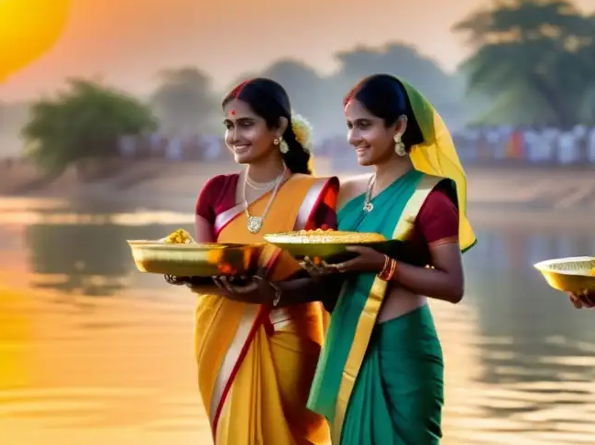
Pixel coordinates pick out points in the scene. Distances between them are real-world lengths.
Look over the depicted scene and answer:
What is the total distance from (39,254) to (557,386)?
475 inches

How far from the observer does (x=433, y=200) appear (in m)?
3.77

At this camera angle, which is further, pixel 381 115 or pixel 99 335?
pixel 99 335

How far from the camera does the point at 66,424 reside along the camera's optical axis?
24.3ft

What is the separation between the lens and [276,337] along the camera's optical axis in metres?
4.19

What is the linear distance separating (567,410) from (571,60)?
40.1m

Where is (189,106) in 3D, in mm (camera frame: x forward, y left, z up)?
(68960, 5657, 6070)

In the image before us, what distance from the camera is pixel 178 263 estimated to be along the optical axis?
3894 millimetres

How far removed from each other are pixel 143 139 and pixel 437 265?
36.8m

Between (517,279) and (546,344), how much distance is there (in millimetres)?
5388

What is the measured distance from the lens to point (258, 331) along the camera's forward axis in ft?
13.7

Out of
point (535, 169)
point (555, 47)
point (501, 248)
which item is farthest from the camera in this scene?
point (555, 47)

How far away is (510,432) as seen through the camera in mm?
7085

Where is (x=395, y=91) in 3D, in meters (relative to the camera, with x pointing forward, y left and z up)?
(3.78, -0.28, 0.38)

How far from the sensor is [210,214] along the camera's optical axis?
4343 mm

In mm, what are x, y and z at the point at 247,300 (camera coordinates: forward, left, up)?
(4032, 153, -242)

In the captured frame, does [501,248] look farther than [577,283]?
Yes

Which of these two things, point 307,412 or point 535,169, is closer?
point 307,412

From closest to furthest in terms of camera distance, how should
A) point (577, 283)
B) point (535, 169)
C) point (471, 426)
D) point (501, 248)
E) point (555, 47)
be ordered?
point (577, 283), point (471, 426), point (501, 248), point (535, 169), point (555, 47)

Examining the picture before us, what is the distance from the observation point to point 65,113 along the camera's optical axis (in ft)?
143

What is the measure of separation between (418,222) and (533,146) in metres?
29.6

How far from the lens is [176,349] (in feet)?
33.3

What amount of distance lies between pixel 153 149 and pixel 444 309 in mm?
27287
